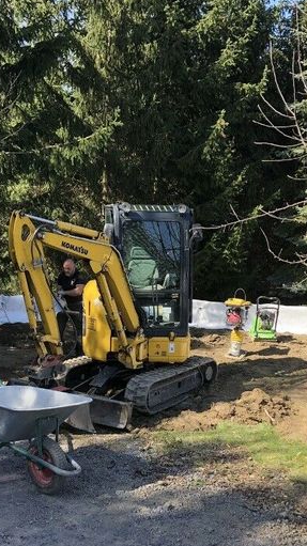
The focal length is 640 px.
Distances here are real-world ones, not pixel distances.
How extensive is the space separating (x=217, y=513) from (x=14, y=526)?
180 cm

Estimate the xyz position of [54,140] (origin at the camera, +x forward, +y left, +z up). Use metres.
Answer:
(16.72, 2.57, 3.40)

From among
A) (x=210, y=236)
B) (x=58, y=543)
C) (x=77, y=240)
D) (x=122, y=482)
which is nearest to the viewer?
(x=58, y=543)

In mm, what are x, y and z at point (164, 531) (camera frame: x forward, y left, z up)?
(5246, -91, -2187)

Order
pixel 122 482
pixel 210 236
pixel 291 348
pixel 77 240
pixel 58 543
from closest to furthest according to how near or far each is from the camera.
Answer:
1. pixel 58 543
2. pixel 122 482
3. pixel 77 240
4. pixel 291 348
5. pixel 210 236

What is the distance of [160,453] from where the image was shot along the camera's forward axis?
7.26 m

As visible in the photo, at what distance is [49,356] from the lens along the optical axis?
880 cm

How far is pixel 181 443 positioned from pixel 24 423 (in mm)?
2573

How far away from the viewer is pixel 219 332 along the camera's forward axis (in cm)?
1767

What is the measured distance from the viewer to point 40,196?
59.0ft

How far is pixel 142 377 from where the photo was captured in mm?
8841

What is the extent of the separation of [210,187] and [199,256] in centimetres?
258

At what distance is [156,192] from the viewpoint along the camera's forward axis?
2313 centimetres

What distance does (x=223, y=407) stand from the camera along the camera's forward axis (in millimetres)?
9336

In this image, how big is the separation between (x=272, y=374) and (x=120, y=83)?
44.2 ft

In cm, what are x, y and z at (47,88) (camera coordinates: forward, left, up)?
(1699, 276, 480)

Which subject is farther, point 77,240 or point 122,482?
point 77,240

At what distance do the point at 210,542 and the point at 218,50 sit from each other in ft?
70.6

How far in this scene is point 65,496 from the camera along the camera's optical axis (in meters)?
5.86

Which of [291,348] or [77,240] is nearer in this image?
[77,240]

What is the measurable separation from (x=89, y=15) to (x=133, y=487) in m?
18.5

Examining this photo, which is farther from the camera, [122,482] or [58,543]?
[122,482]

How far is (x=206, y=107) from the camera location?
77.1 ft
